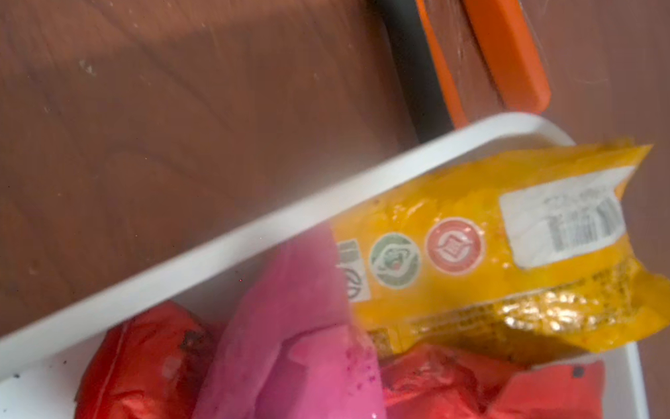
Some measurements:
(1) From the camera, how far is the point at column 437, row 416?
Solution: about 12.9 cm
(2) How far does the camera sit from the pink bag at column 287, row 386?
Solution: about 8.6 cm
(3) Which is nearer to the camera, would you say: the point at column 406, row 77 or the point at column 92, row 390?
Solution: the point at column 92, row 390
